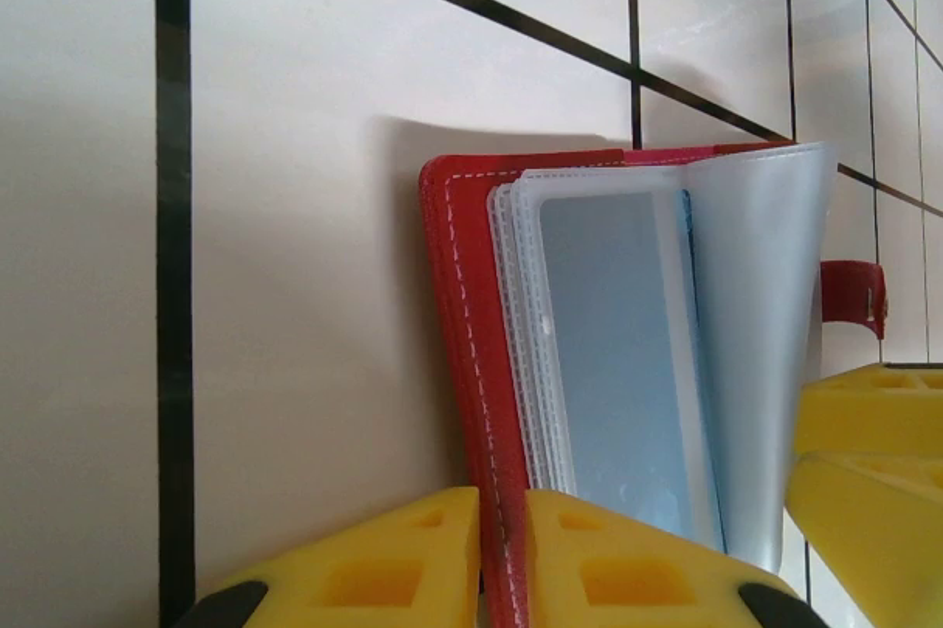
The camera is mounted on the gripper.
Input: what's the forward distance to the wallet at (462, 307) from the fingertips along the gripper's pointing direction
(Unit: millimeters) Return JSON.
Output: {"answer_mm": 13}
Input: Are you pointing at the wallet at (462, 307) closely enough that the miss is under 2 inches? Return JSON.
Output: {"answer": true}
